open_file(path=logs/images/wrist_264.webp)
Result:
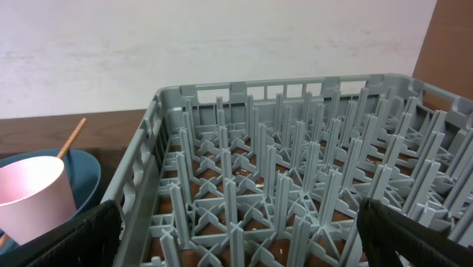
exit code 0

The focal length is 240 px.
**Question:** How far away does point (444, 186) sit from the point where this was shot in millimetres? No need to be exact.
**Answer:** In this image, the depth of point (444, 186) is roughly 315mm.

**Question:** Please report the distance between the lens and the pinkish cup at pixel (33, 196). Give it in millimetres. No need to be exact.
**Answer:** From the lens, the pinkish cup at pixel (33, 196) is about 222mm away.

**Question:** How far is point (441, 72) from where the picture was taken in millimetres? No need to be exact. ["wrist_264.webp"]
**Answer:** The picture puts point (441, 72) at a depth of 552mm.

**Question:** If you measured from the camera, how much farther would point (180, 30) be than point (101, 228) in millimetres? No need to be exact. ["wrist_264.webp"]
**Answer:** Measured from the camera, point (180, 30) sits behind point (101, 228) by 445mm.

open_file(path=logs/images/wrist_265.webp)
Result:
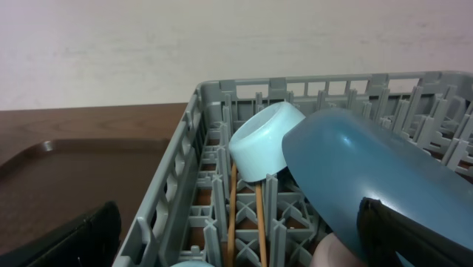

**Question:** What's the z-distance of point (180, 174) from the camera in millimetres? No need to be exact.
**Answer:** Point (180, 174) lies at roughly 282mm from the camera.

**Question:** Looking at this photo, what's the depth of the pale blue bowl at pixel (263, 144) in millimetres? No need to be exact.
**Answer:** The depth of the pale blue bowl at pixel (263, 144) is 264mm.

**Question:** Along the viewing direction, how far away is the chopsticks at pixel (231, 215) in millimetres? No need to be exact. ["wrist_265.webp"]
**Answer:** In camera coordinates, the chopsticks at pixel (231, 215) have a depth of 280mm.

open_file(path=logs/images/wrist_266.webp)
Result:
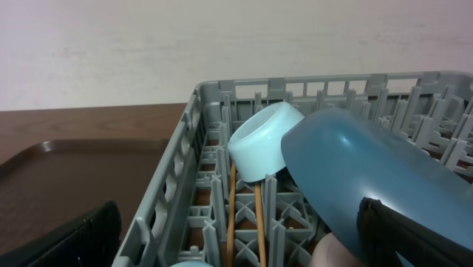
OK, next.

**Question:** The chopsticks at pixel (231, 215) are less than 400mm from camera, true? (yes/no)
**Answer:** Yes

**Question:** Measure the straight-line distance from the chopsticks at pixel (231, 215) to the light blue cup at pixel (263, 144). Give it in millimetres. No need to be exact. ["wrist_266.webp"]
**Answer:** The vector from the chopsticks at pixel (231, 215) to the light blue cup at pixel (263, 144) has a length of 91mm.

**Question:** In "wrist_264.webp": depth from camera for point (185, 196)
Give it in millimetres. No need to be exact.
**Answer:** Point (185, 196) sits 299mm from the camera.

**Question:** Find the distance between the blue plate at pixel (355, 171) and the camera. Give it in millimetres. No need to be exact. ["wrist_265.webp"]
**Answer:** The distance from the camera to the blue plate at pixel (355, 171) is 147mm.

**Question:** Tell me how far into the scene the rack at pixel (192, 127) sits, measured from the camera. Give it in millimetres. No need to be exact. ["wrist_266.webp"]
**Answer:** The camera is separated from the rack at pixel (192, 127) by 350mm.

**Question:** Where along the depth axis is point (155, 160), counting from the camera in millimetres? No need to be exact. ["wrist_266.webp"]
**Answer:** The range from the camera to point (155, 160) is 419mm.

